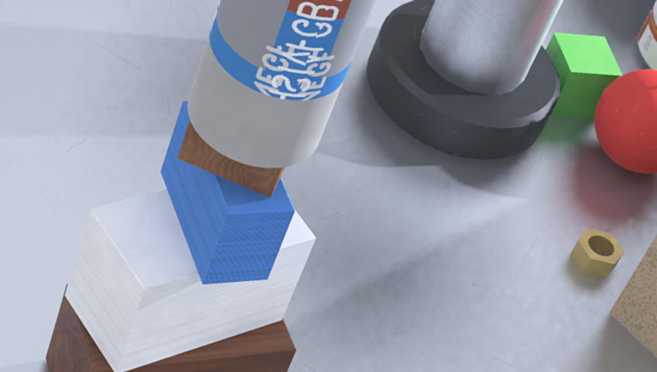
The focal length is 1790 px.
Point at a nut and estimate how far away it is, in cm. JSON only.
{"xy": [600, 246], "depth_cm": 107.2}
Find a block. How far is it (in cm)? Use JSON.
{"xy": [581, 71], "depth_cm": 113.6}
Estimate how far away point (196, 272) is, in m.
0.802
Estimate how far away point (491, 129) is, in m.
1.082
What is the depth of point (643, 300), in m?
1.020
